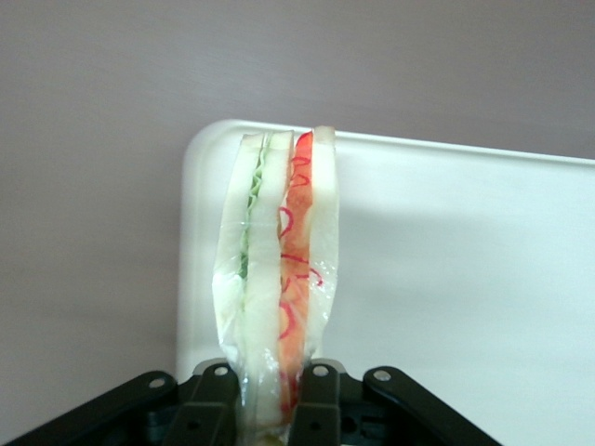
<question>is pixel (508, 408) closer than 10 centimeters to the camera</question>
<answer>nope</answer>
<question>Please determine how far apart pixel (38, 166) and the sandwich at (278, 270) are.</question>
<answer>22.3 centimeters</answer>
<question>Estimate the distance that separates pixel (123, 159) and pixel (311, 269).</question>
<answer>18.9 centimeters</answer>
<question>Which of these is closer to the viewer: pixel (376, 358) or the sandwich at (278, 270)?</question>
<answer>the sandwich at (278, 270)</answer>
<question>In this picture, how far from the camera is pixel (311, 269)?</question>
<answer>12.5 centimeters</answer>
